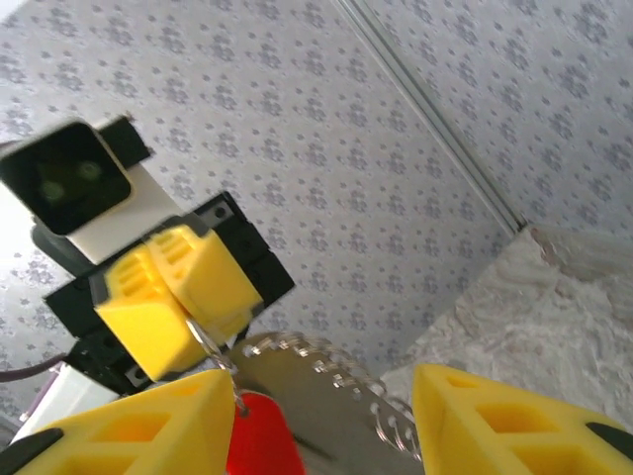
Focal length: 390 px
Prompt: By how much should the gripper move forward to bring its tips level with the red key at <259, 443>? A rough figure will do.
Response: 0.01m

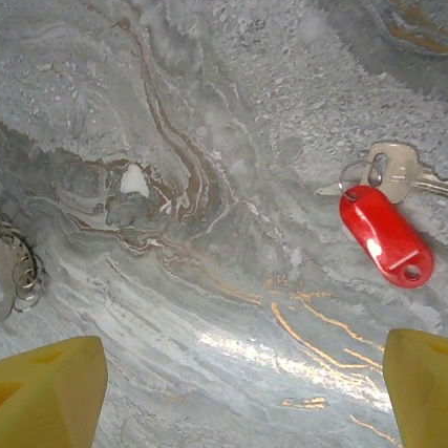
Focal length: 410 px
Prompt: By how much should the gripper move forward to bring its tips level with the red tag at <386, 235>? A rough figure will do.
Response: 0.08m

